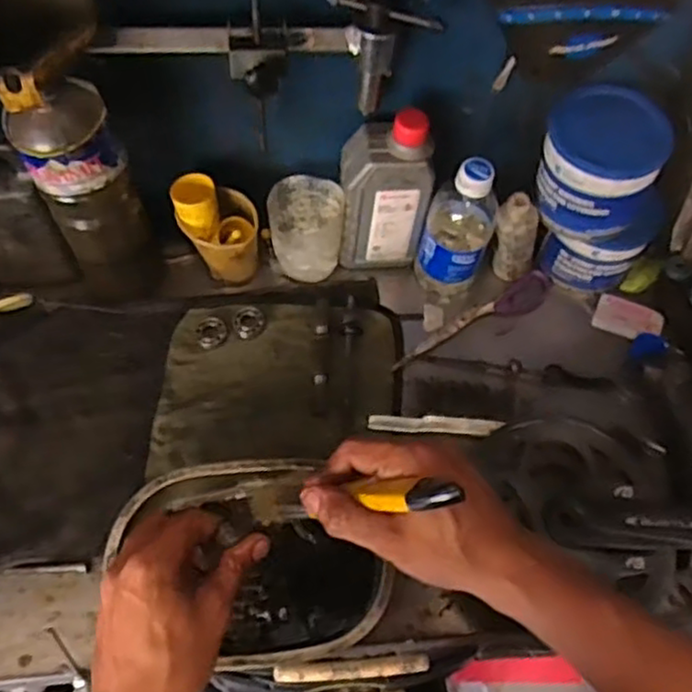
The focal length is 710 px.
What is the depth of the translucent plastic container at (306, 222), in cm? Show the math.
Edges: (304, 174), (304, 282)
True size: about 10.7 cm
Apparent size = 282 - 174 = 108 px
Distance = focal length * true size / apparent size = 710 * 10.7 / 108 = 70.3 cm
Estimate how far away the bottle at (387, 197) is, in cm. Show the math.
Edges: (403, 108), (402, 266)
True size: about 15.0 cm
Apparent size = sqrt((403 - 402)^2 + (266 - 108)^2) = 158 px
Distance = focal length * true size / apparent size = 710 * 15.0 / 158 = 67.4 cm
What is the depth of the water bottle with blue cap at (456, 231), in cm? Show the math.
Edges: (484, 157), (436, 303)
True size: about 14.6 cm
Apparent size = sqrt((484 - 436)^2 + (303 - 157)^2) = 154 px
Distance = focal length * true size / apparent size = 710 * 14.6 / 154 = 67.3 cm
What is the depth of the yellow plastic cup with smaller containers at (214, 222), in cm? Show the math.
Edges: (181, 175), (251, 279)
True size: about 12.0 cm
Apparent size = sqrt((251 - 181)^2 + (279 - 175)^2) = 125 px
Distance = focal length * true size / apparent size = 710 * 12.0 / 125 = 68.2 cm
